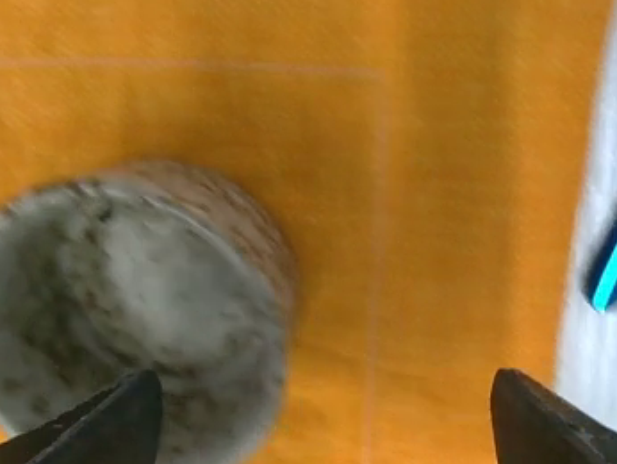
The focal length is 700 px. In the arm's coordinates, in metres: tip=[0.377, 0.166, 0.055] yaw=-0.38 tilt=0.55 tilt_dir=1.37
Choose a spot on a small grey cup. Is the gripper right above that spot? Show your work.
Small grey cup: pixel (120, 318)
Spot straight below the gripper: (338, 329)
Error right in the picture ≈ -0.056 m
Error up in the picture ≈ 0.002 m
Picture right, in the arm's axes = (cos(yaw), sin(yaw)) = (cos(-0.38), sin(-0.38)) = (0.929, -0.371)
Picture up, in the arm's axes = (-sin(yaw), cos(yaw)) = (0.371, 0.929)
Move = error right × picture right + error up × picture up = -0.056 × (0.929, -0.371) + 0.002 × (0.371, 0.929) = (-0.051, 0.023) m
Target = tip + move = (0.377, 0.166) + (-0.051, 0.023) = (0.326, 0.189) m
Distance to move = √((-0.051)² + 0.023²) = 0.056 m
Lined up (within 0.02 m)? 0.056 ≥ 0.02, so no
